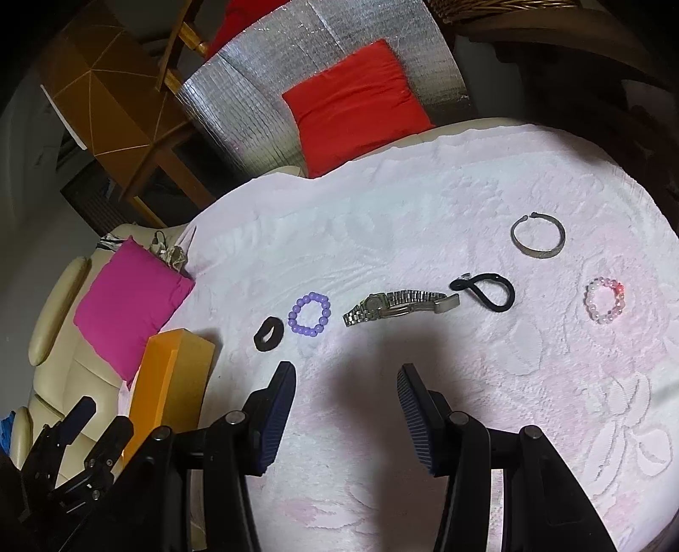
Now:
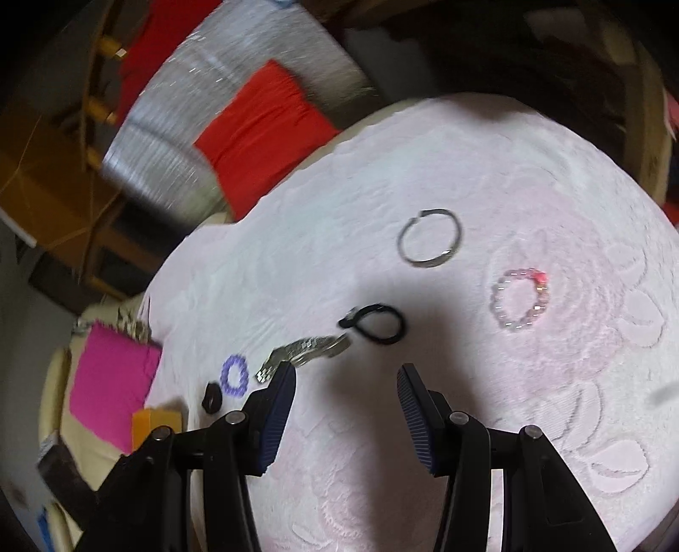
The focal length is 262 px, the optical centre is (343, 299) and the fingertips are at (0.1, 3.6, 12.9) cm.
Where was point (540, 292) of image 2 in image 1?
[618, 299]
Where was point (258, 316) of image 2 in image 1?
[348, 263]
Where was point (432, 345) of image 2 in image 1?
[537, 319]
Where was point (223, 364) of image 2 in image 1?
[297, 300]
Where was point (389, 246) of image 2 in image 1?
[502, 232]
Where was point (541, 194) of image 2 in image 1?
[621, 231]
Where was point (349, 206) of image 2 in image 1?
[458, 190]
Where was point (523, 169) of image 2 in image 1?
[610, 208]
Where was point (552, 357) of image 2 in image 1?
[622, 349]
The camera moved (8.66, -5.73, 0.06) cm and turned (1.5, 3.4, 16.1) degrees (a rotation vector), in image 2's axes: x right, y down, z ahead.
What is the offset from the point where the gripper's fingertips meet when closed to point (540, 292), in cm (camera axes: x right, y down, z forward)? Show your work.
Match in image 1: (618, 299)
Lens distortion: too large to triangulate
Estimated depth ≈ 14.7 cm
Right of the camera ≈ 14.0 cm
Down from the camera ≈ -0.5 cm
Offset = (right, down, depth) − fingertips = (14.0, -0.5, 14.7) − (0.1, 3.6, 12.9) = (13.9, -4.1, 1.8) cm
Would closing now pinch that exact spot? no
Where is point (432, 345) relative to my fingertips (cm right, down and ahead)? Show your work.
Match in image 1: (537, 319)
Lens distortion: too large to triangulate
Estimated depth ≈ 18.6 cm
Right of the camera ≈ 6.6 cm
Down from the camera ≈ 3.5 cm
Offset = (right, down, depth) − fingertips = (6.6, 3.5, 18.6) − (0.1, 3.6, 12.9) = (6.5, -0.1, 5.7) cm
Would closing now pinch that exact spot? no
